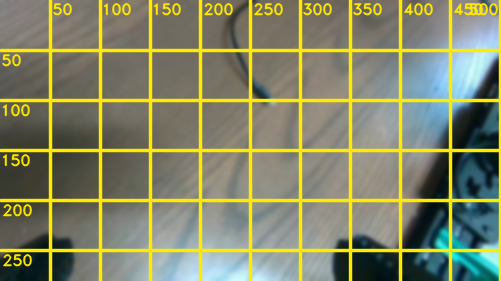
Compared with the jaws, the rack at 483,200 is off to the right.
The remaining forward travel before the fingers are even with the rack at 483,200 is 21 centimeters.
